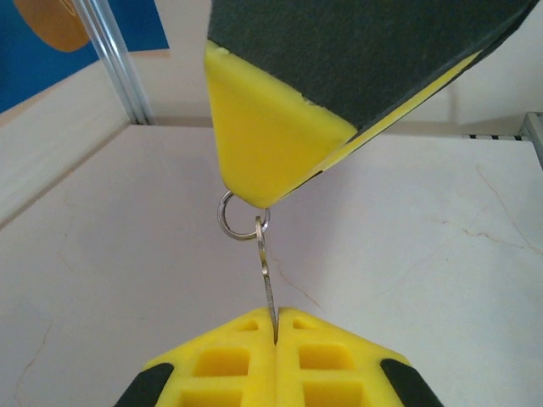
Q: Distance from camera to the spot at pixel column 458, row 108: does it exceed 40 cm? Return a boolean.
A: True
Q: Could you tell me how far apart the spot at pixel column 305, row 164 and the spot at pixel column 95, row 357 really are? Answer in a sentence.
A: Measured point to point, the spot at pixel column 305, row 164 and the spot at pixel column 95, row 357 are 33.2 cm apart.
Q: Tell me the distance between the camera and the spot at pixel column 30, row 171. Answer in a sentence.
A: The camera is separated from the spot at pixel column 30, row 171 by 53.6 cm.
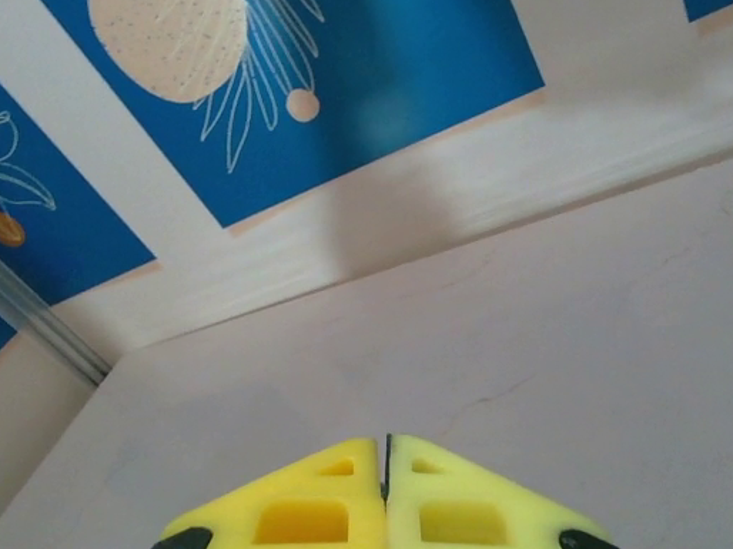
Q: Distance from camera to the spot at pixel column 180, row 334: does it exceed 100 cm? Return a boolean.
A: False
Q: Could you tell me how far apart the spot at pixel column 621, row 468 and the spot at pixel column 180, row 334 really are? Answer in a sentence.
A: Measured point to point, the spot at pixel column 621, row 468 and the spot at pixel column 180, row 334 are 68.1 cm apart.
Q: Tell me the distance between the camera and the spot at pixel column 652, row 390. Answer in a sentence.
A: The camera is separated from the spot at pixel column 652, row 390 by 36.7 cm.
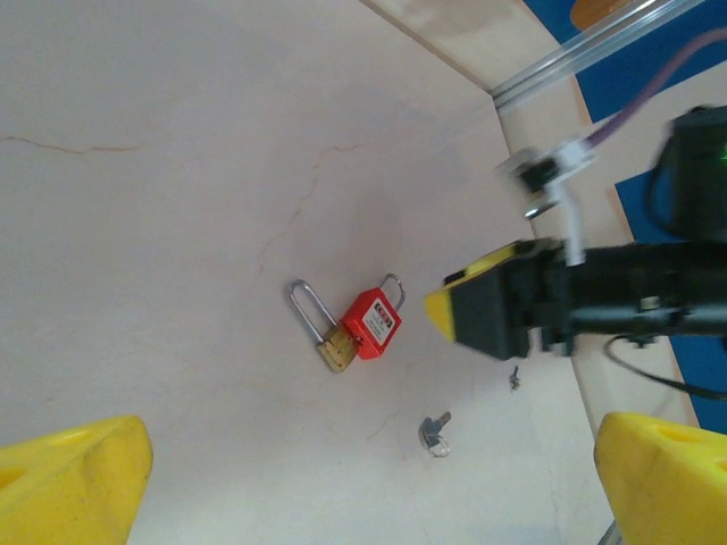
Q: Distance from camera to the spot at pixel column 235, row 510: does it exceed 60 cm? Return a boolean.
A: False
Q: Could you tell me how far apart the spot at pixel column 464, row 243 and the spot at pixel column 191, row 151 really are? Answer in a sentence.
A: Measured point to point, the spot at pixel column 464, row 243 and the spot at pixel column 191, row 151 are 34.8 cm apart.
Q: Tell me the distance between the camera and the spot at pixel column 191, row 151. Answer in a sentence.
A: The camera is separated from the spot at pixel column 191, row 151 by 29.7 cm.
